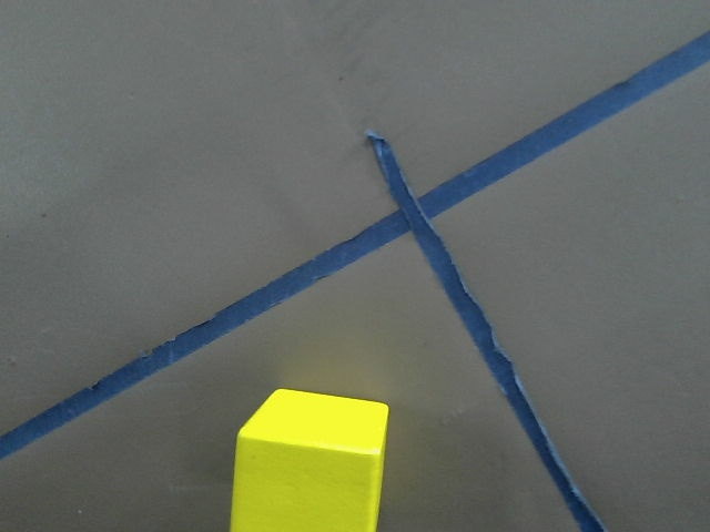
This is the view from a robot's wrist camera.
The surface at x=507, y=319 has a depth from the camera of 8.2in.
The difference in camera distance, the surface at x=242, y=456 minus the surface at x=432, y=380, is -1.5in.
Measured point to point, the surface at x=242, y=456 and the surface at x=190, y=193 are 4.3in apart.
